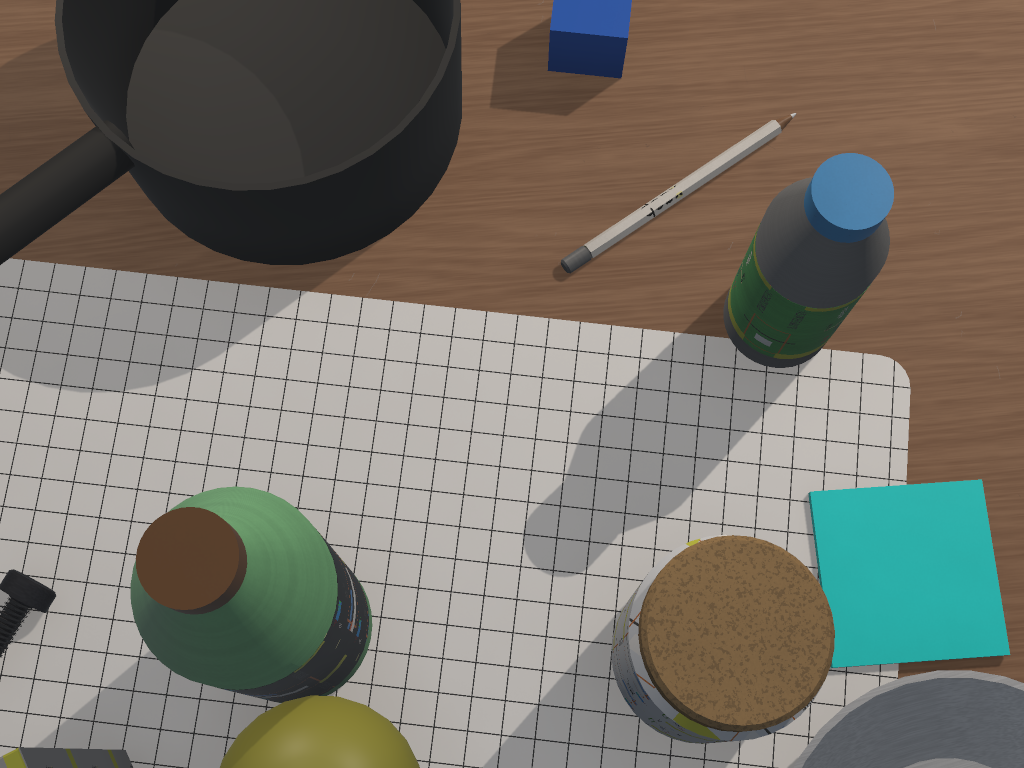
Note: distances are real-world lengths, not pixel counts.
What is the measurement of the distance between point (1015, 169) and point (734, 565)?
28.7cm

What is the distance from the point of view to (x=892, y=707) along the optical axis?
58.1 centimetres

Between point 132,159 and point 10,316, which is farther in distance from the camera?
point 10,316

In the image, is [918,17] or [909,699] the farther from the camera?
[918,17]

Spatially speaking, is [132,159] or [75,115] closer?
[132,159]

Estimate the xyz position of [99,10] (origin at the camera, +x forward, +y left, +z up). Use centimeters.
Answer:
(62.5, 18.5, 16.8)

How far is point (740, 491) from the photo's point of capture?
62.5cm

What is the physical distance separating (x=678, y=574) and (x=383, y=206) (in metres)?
0.23

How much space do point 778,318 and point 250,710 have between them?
28.0 centimetres

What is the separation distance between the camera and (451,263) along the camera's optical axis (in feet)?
2.15

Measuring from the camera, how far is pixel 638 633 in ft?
1.66

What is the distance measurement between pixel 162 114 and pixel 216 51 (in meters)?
0.04

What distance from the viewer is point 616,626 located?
592mm

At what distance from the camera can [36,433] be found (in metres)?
0.63

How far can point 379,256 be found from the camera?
0.66 meters

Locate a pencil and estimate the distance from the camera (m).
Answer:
[674, 194], 0.656 m

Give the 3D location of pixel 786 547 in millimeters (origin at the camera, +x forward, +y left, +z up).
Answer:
(618, -122, -72)

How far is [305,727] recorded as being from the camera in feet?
1.74
